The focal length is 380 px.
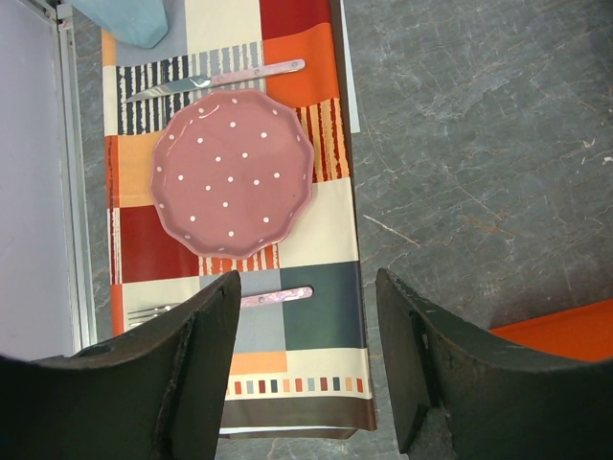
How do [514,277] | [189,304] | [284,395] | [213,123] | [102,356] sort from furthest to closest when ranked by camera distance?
[213,123]
[284,395]
[514,277]
[189,304]
[102,356]

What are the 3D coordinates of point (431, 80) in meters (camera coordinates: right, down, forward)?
(0.134, -0.169, 0.419)

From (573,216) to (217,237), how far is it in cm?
38.2

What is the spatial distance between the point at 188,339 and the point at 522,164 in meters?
0.411

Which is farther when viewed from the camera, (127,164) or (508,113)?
(127,164)

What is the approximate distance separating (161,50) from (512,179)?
449mm

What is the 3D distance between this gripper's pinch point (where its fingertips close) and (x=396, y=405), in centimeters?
5.6

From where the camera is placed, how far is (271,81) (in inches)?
17.57

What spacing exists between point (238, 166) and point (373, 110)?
16.6 centimetres

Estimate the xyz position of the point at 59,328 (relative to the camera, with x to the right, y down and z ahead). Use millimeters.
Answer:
(-342, 131, 503)

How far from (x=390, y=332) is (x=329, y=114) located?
34.4 centimetres

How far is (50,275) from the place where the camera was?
1.644 feet

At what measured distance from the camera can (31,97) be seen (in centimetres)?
51.4

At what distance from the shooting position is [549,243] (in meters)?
0.385

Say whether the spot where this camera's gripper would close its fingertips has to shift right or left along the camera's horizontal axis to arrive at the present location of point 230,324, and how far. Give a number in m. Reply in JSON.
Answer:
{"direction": "left", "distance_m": 0.027}

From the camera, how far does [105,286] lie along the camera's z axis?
0.464 m

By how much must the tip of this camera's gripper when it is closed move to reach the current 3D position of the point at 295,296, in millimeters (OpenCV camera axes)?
(-17, 54, 268)

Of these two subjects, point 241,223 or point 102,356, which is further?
point 241,223

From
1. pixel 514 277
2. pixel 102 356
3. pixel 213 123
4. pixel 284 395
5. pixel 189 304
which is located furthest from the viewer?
pixel 213 123

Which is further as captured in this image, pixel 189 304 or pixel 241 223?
pixel 241 223

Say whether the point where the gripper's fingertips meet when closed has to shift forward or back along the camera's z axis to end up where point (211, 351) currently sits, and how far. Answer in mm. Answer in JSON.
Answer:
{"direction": "back", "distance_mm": 44}

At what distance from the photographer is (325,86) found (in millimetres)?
432

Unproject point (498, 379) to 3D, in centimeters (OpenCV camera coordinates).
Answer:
(2.7, 2.1, 5.3)

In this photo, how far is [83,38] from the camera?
1.642 feet

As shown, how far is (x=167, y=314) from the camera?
10.0 cm

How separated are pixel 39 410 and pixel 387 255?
1.261 feet

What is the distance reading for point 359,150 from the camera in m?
0.426
